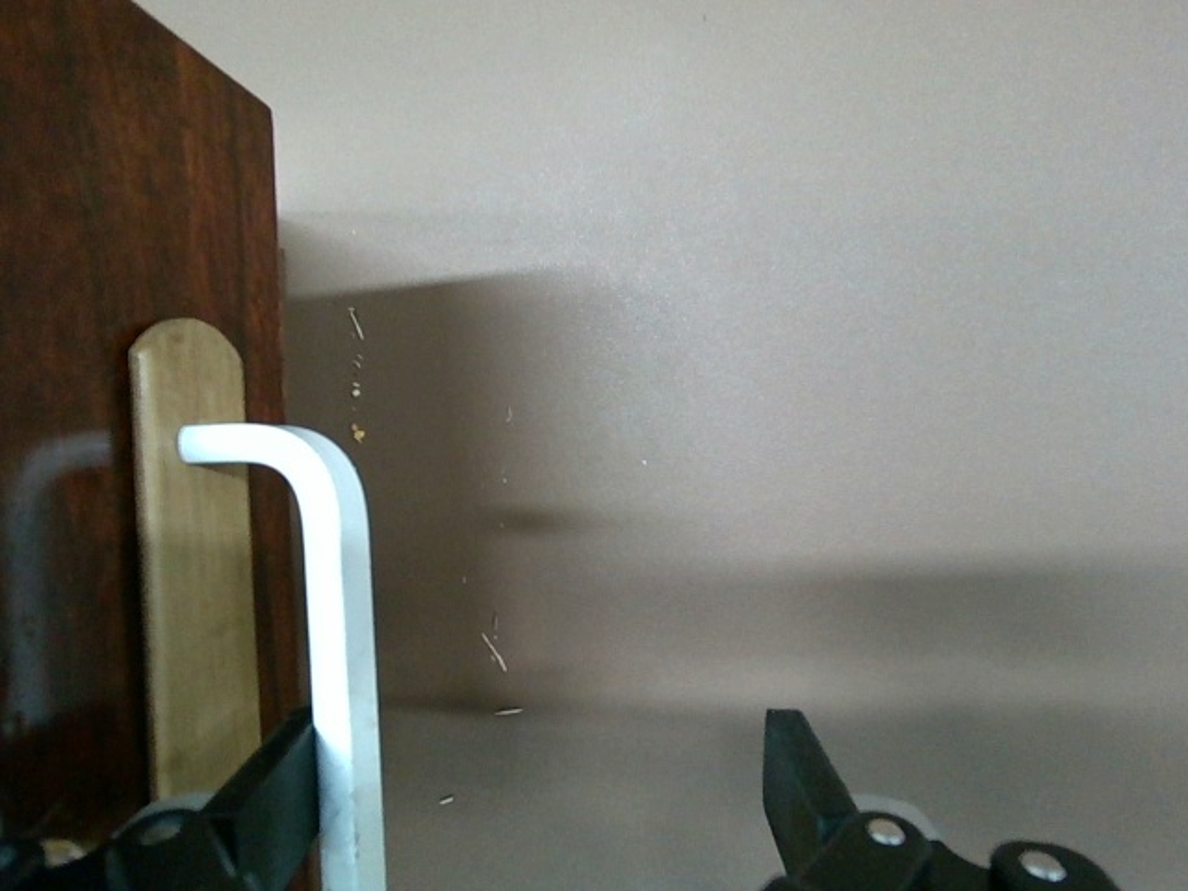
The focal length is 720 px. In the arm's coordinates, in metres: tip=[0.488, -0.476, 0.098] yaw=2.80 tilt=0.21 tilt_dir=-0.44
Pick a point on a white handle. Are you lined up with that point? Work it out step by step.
White handle: at (331, 505)
Going straight down, the gripper lands at: (634, 599)
Gap right in the picture: about -0.032 m
Gap up in the picture: about 0.055 m
Picture right, in the arm's axes = (cos(yaw), sin(yaw)) = (cos(2.80), sin(2.80)) = (-0.942, 0.335)
Picture up, in the arm's axes = (-sin(yaw), cos(yaw)) = (-0.335, -0.942)
Move = gap right * picture right + gap up * picture up = -0.032 * (-0.942, 0.335) + 0.055 * (-0.335, -0.942) = (0.012, -0.063) m
New position = tip + move = (0.488, -0.476) + (0.012, -0.063) = (0.500, -0.539) m
Length of the move = sqrt(0.012^2 + (-0.063)^2) = 0.064 m
Lined up (within 0.02 m)? 0.064 >= 0.02, so no
